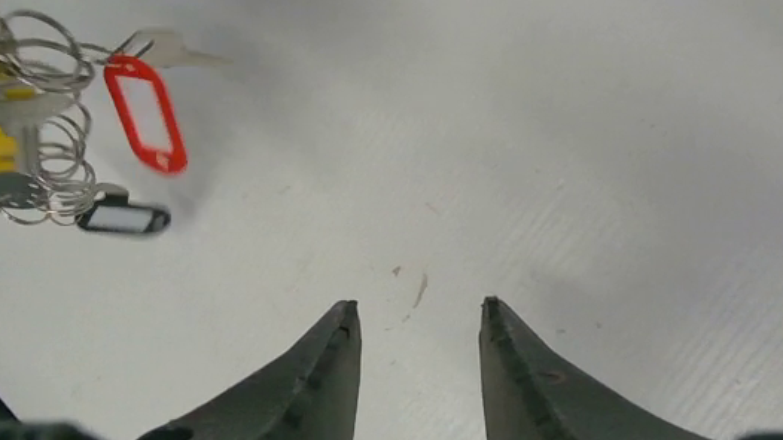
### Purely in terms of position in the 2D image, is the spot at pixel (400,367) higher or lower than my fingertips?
The spot at pixel (400,367) is lower in the 2D image.

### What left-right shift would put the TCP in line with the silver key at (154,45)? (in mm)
Something like 162mm to the left.

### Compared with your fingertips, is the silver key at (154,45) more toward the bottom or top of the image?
The silver key at (154,45) is nearer the top of the image than the fingertips.

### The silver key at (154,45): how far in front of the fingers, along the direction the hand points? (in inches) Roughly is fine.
10in more.

